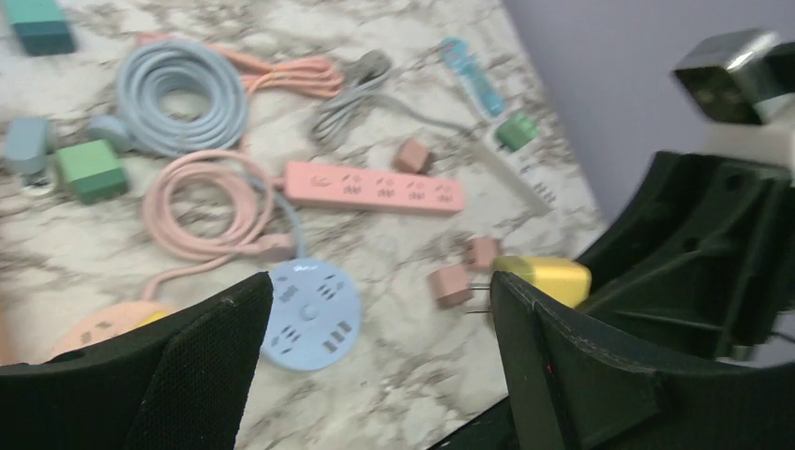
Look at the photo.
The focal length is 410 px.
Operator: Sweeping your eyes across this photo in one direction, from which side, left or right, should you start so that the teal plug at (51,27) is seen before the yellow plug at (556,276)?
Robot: left
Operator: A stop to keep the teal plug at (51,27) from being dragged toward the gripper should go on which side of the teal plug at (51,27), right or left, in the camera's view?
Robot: right
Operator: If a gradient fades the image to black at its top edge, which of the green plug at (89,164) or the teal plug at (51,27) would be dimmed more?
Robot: the teal plug
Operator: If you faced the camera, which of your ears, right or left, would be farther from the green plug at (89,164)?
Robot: left
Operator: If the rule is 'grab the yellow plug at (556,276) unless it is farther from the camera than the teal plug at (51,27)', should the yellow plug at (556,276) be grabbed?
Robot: yes
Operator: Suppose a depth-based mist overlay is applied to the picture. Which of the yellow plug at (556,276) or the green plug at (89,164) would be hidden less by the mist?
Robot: the yellow plug
